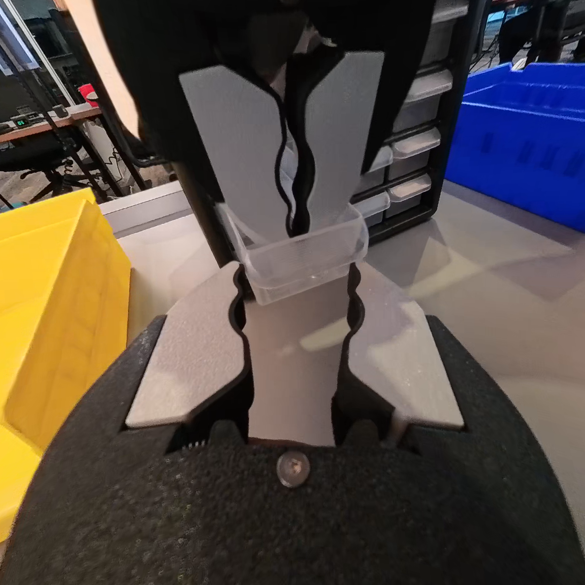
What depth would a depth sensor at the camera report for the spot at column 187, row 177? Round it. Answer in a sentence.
It's roughly 7 inches from the lens.
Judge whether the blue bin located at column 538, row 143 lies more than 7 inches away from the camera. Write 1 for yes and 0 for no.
1
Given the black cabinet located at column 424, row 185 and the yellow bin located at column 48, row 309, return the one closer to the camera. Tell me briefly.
Should be the yellow bin.
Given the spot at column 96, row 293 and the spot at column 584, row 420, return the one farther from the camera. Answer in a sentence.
The farther one is the spot at column 96, row 293.
